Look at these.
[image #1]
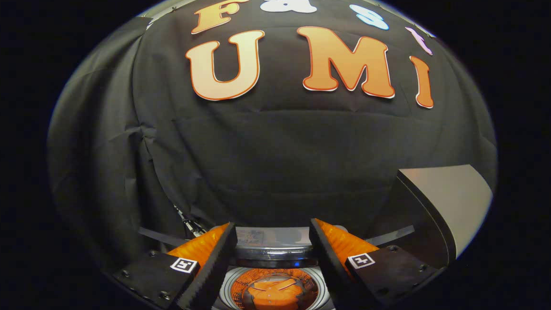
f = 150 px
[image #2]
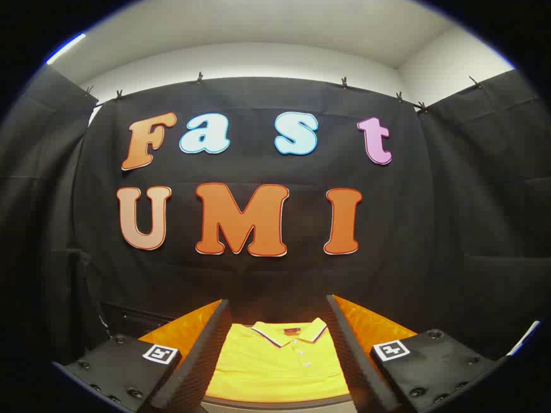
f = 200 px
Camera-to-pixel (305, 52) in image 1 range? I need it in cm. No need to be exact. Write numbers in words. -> Forty-two centimetres.
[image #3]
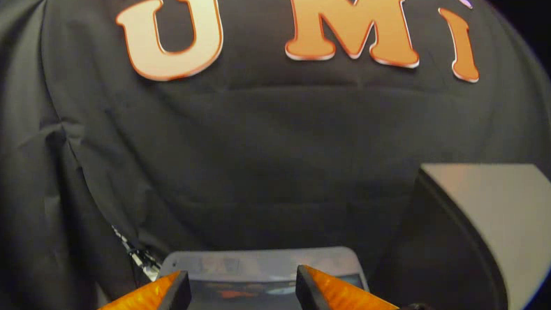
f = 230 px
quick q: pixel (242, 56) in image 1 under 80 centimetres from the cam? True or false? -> True.
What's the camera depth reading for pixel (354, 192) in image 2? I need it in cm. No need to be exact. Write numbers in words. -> Eighty-six centimetres.
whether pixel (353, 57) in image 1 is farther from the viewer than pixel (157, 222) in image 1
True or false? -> False.
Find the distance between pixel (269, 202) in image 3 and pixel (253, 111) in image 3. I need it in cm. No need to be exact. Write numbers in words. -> Thirty-four centimetres.
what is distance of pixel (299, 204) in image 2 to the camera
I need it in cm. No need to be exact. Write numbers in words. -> Eighty-three centimetres.
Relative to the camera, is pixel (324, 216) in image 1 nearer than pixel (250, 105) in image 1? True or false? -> False.
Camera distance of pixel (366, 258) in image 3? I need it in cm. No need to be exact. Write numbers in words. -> Eighty-five centimetres.
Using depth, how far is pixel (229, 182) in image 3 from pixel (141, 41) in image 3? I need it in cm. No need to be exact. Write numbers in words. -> Fifty-seven centimetres.
